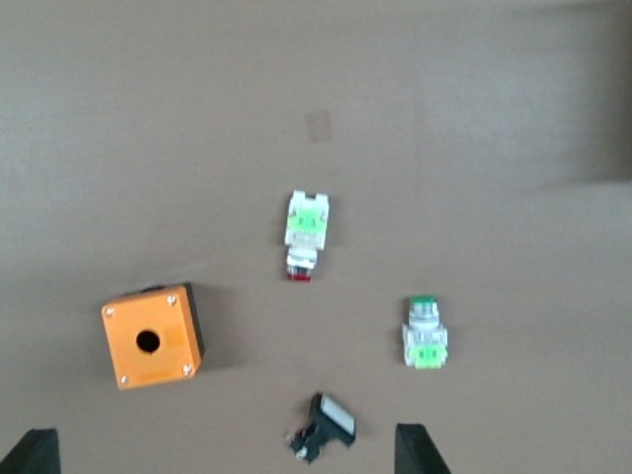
d(the spot at pixel column 442, row 104, the spot at pixel column 252, row 465) (cm): 40.3
camera range to the table at column 226, row 462 (cm): 57.4
camera-to-spot at pixel column 442, row 104 distance (cm): 55.1
measured depth of the spot at pixel column 351, row 364 (cm): 57.1
estimated depth of the spot at pixel column 305, row 360 (cm): 56.8
